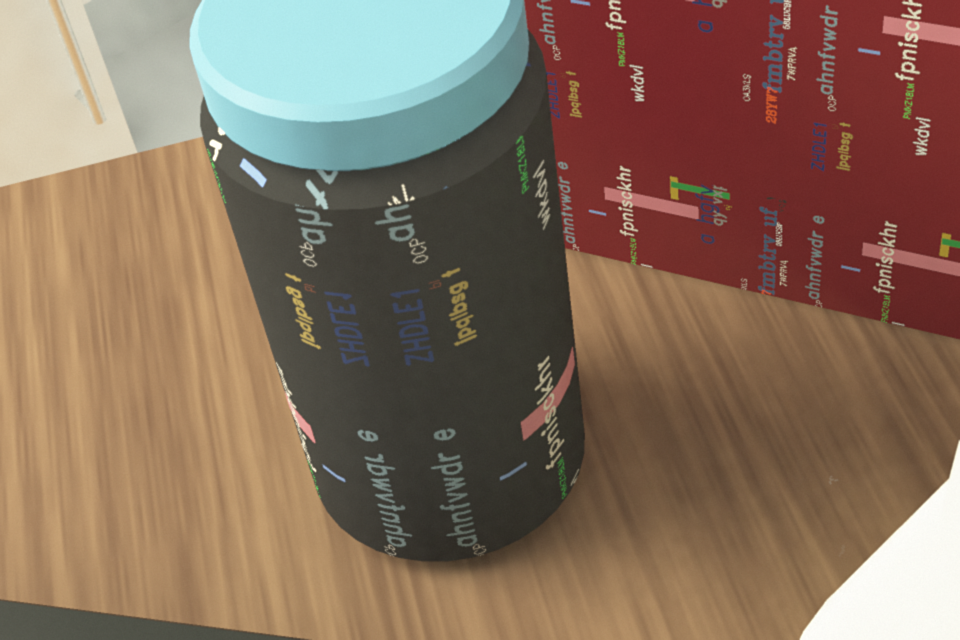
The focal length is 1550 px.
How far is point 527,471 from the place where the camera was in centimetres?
34.2

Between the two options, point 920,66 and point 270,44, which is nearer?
point 270,44

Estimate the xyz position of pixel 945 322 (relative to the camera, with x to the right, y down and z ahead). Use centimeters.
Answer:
(11.6, 0.1, 38.6)

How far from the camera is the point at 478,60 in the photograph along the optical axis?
268 mm

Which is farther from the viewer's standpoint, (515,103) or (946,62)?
(946,62)

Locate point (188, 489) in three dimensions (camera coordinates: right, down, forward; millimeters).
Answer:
(-72, 42, 385)

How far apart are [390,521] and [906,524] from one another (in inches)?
7.77

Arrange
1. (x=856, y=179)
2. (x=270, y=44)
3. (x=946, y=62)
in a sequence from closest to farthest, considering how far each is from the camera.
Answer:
1. (x=270, y=44)
2. (x=946, y=62)
3. (x=856, y=179)

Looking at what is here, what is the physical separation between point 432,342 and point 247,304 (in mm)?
138

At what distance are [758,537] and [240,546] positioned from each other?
0.12 metres

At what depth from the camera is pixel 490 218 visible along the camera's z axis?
28.6cm

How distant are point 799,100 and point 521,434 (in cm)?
10.1

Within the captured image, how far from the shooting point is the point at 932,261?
0.37m

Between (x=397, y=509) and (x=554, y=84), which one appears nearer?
(x=397, y=509)

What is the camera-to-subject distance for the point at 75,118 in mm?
1277

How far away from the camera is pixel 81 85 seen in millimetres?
1224

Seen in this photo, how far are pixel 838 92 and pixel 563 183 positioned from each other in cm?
8.5

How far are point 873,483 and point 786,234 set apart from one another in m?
0.07

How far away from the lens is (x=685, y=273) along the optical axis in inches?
16.26

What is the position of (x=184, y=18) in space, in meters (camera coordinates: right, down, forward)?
(-0.300, -0.306, 1.573)

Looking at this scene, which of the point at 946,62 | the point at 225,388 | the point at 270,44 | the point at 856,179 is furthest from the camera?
the point at 225,388

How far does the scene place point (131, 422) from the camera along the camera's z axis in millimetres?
402

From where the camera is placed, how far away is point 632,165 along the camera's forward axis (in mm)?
392
